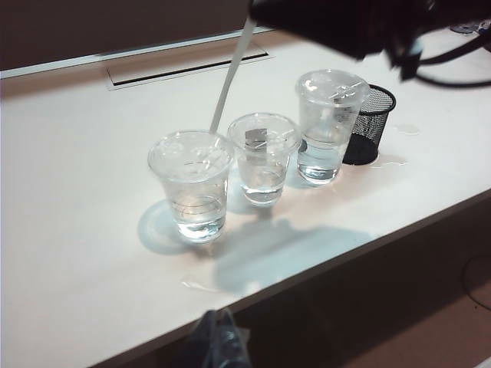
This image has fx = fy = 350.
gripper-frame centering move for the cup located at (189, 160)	62 mm to the left; 83 mm down
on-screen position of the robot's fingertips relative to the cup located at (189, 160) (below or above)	below
